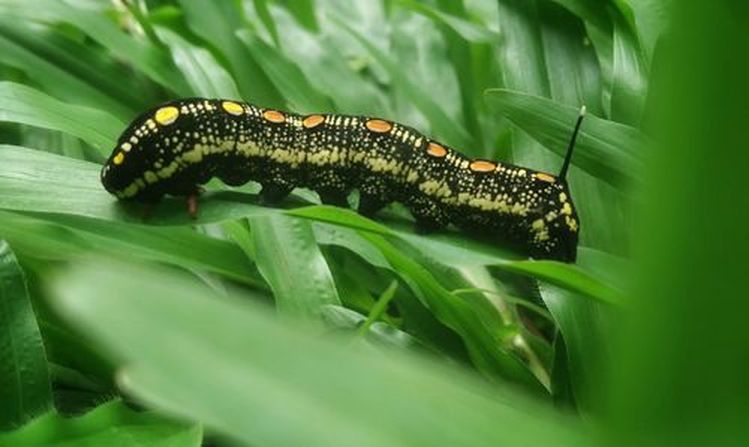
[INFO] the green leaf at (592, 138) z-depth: 0.200 m.
